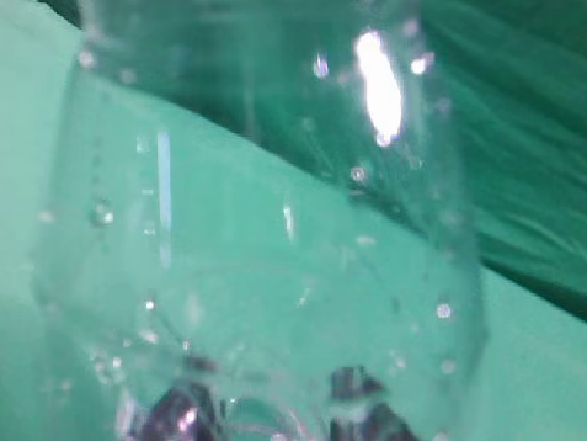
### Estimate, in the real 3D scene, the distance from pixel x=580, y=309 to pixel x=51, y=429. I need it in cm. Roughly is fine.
39

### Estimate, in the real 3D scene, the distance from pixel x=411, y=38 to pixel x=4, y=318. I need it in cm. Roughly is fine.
35

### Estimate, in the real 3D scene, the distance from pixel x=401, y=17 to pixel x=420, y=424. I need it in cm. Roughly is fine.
29

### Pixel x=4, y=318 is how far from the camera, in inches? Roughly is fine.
15

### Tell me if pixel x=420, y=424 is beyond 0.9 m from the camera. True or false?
False.

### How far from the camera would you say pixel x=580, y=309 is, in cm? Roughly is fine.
49

